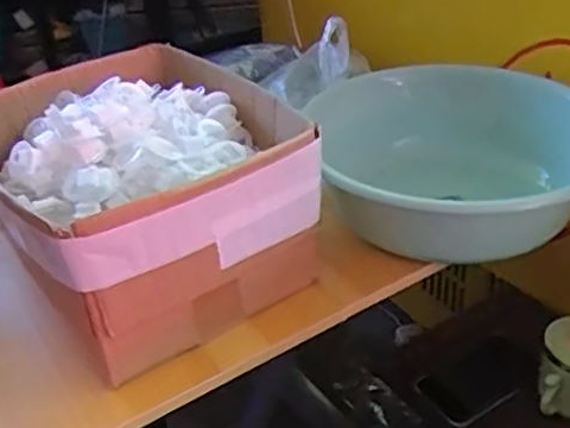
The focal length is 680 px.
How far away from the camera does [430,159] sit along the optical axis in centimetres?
74.5

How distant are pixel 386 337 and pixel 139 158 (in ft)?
2.685

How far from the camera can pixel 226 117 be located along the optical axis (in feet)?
2.077

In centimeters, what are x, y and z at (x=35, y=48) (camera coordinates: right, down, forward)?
(-74.7, -49.5, 206.9)

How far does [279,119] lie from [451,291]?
0.660 m

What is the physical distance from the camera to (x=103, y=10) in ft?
6.310

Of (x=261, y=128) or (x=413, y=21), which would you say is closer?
(x=261, y=128)

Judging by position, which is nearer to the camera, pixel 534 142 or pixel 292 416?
pixel 534 142

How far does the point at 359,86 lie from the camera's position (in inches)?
29.52

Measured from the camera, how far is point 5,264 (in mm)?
692

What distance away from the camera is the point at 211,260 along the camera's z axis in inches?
20.28

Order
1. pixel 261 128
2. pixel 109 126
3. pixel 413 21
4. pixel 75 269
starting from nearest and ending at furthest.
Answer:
pixel 75 269 < pixel 109 126 < pixel 261 128 < pixel 413 21

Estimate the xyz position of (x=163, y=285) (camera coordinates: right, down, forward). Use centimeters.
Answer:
(-8.9, 5.3, 50.4)

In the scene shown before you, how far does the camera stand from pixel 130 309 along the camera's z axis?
500 millimetres

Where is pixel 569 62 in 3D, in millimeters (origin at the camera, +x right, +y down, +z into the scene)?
(313, -167, 745)

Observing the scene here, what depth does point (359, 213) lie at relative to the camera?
0.648 m

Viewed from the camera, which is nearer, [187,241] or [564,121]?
[187,241]

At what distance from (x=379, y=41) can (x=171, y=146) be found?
2.020 ft

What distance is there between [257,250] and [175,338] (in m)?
0.094

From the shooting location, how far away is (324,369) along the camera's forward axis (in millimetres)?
1212

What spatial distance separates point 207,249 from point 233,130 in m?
0.157

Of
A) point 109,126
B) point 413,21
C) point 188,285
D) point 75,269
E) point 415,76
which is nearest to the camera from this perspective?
point 75,269

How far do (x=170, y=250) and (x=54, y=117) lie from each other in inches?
7.50
